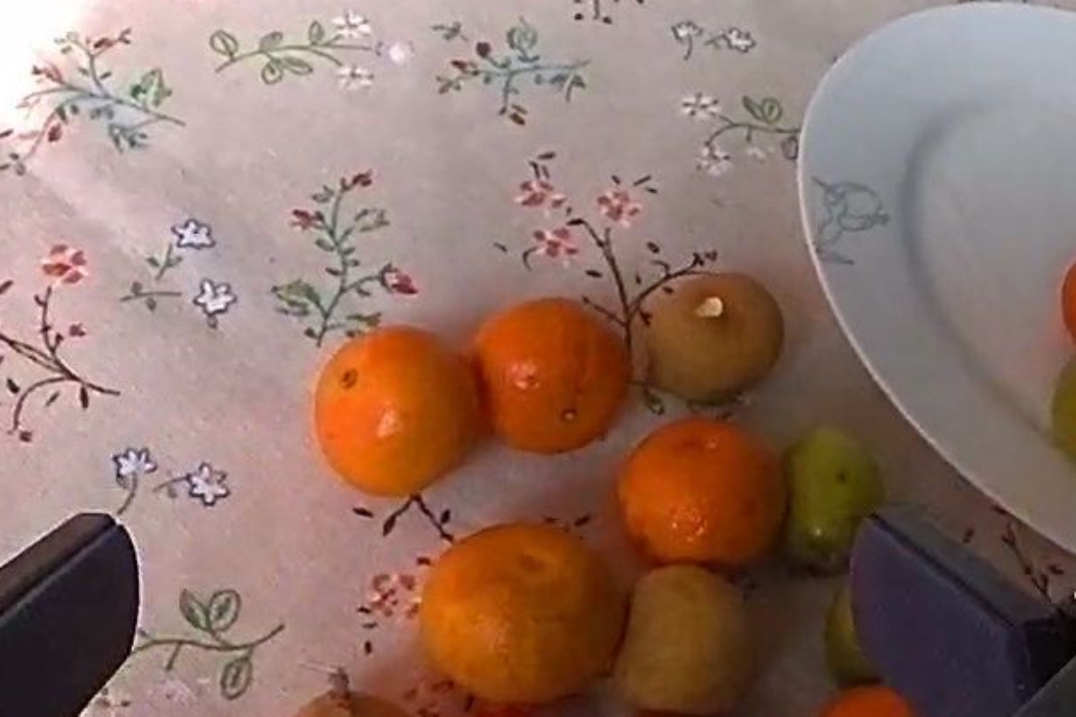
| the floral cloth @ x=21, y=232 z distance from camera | 28.4 centimeters |
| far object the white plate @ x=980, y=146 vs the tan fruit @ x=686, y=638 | the white plate |
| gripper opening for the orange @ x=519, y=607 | 3.5 centimeters |
